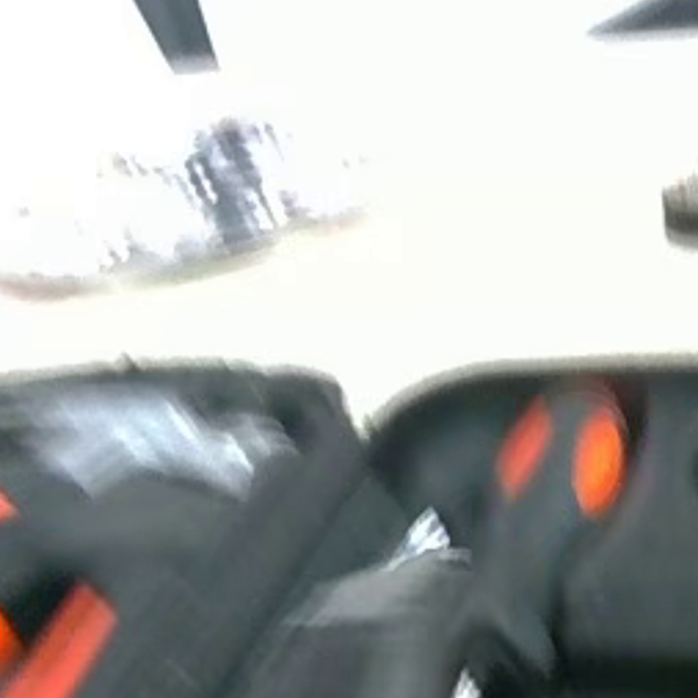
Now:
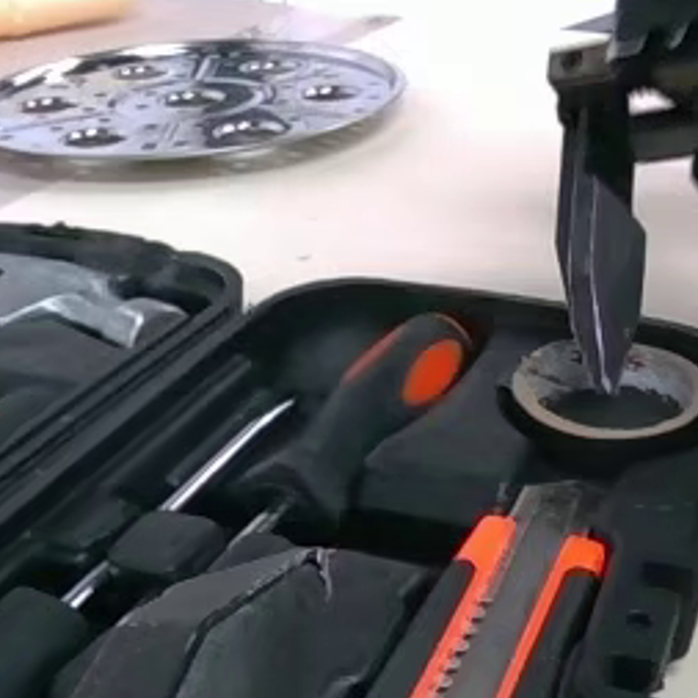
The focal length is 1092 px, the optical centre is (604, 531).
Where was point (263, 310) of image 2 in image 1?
[383, 424]
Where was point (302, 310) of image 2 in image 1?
[424, 415]
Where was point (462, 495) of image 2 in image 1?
[690, 619]
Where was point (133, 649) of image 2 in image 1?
on the gripper
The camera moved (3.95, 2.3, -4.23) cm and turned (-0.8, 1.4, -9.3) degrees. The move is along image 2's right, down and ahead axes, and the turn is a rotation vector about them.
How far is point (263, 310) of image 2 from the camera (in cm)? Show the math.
In image 1: (383, 424)
Lens distortion: small
Corrected for the turn = (383, 424) rotated by (0.8, -1.4, 9.3) degrees = (376, 371)
Disparity in x = 376 - 263 = 113 px
Pixels from centre = 376 - 604 = -228 px
Depth = (focal length × move right - pixels from centre × move ahead) / disparity = (1092 × 3.95 - (-228) × (-4.23)) / 113 = (4313.4 - 964.44) / 113 = 3348.96 / 113 = 29.6 cm
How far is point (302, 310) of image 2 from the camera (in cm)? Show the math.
In image 1: (424, 415)
Lens distortion: small
Corrected for the turn = (424, 415) rotated by (0.8, -1.4, 9.3) degrees = (419, 369)
Disparity in x = 419 - 302 = 117 px
Pixels from centre = 419 - 604 = -185 px
Depth = (focal length × move right - pixels from centre × move ahead) / disparity = (1092 × 3.95 - (-185) × (-4.23)) / 117 = (4313.4 - 782.55) / 117 = 3530.85 / 117 = 30.2 cm
